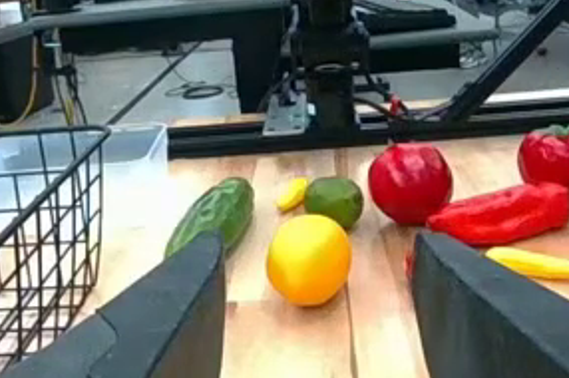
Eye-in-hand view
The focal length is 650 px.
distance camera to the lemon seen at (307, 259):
16.7 inches
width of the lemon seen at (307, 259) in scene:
2.2 inches
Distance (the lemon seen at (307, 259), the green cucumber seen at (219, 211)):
5.1 inches
